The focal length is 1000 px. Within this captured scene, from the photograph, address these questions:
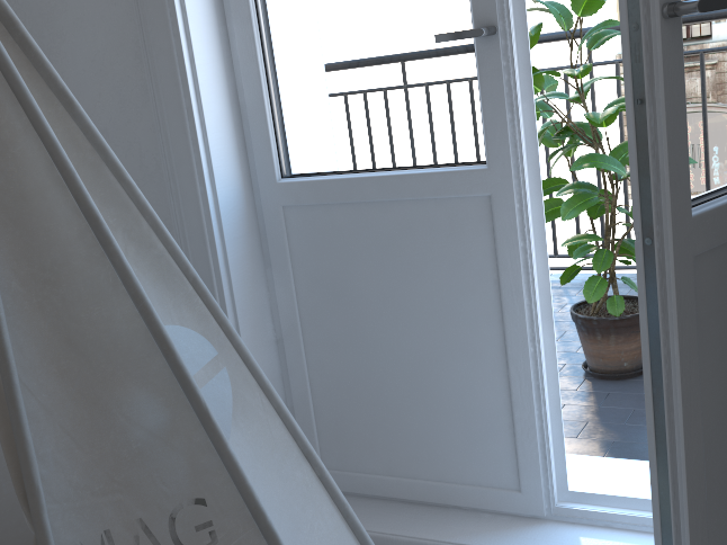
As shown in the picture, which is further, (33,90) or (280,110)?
(280,110)

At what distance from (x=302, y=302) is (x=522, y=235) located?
0.56 meters

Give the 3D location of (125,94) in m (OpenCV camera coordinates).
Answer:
(-0.53, -0.40, 2.23)

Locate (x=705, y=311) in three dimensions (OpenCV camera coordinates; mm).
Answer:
(461, 53, 1379)

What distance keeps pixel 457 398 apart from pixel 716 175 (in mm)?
934

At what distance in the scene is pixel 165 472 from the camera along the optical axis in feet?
4.83

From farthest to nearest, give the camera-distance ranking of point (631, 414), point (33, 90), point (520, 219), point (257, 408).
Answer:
point (631, 414)
point (520, 219)
point (257, 408)
point (33, 90)

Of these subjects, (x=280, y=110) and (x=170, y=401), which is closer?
(x=170, y=401)

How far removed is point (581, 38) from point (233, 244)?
1.29 meters

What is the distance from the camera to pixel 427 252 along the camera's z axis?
6.97ft

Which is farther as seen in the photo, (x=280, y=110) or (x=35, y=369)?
(x=280, y=110)

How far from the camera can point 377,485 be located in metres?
2.34

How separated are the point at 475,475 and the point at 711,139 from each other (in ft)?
3.52

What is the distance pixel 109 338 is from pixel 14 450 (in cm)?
22

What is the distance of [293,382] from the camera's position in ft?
7.78

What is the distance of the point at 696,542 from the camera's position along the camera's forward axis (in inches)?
55.4

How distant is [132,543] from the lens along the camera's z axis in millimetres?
1422

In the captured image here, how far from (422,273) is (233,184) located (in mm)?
468

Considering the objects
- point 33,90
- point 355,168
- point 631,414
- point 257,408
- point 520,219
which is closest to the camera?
point 33,90

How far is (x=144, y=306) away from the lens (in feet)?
4.80

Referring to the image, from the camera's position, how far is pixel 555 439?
7.04ft

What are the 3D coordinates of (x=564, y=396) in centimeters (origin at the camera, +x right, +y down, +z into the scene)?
(58, 36, 291)

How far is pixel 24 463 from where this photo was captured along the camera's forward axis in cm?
131
